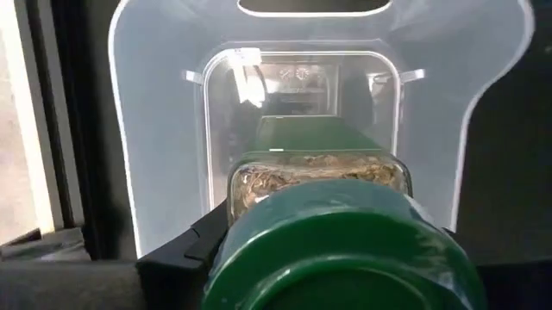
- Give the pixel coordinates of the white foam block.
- I can't spot any white foam block.
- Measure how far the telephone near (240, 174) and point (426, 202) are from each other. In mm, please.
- I can't spot any telephone.
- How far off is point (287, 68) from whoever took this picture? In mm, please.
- 172 mm
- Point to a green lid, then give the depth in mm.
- (332, 237), 47 mm
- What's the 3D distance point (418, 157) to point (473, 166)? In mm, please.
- 38 mm
